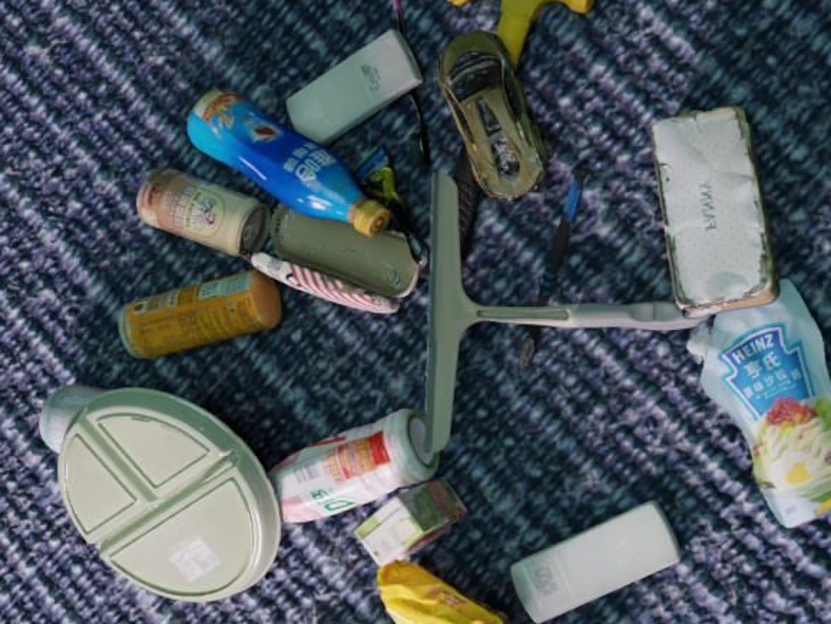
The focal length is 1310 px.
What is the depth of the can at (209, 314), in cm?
124.1
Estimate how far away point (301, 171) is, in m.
1.171
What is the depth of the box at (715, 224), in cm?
111.0
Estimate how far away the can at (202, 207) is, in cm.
124.3
